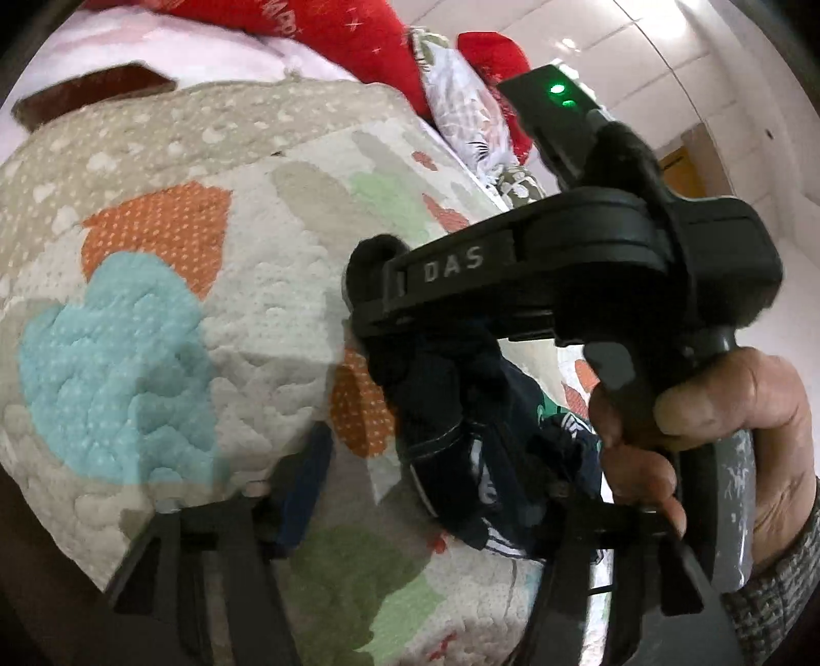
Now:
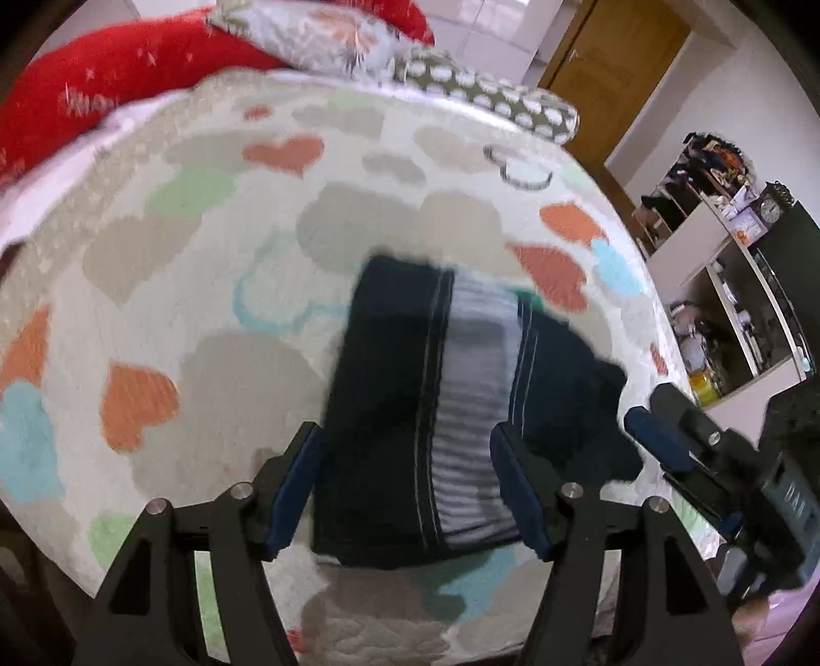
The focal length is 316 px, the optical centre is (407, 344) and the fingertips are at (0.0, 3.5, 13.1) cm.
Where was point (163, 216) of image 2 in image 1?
[371, 208]
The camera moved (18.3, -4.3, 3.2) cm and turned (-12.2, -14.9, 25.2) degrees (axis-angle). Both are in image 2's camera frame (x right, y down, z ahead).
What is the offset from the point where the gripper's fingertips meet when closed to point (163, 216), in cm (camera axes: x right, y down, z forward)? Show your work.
Same point in image 1: (371, 208)
Lens distortion: too large to triangulate
Depth ≈ 19.5 cm
Right of the camera ≈ -21.0 cm
Down from the camera ≈ -11.0 cm
Offset = (right, down, depth) - fingertips = (-21.0, -11.0, 19.5) - (0.0, 3.5, 13.1) = (-21.0, -14.5, 6.4) cm
Would the fingertips close on that exact spot? no
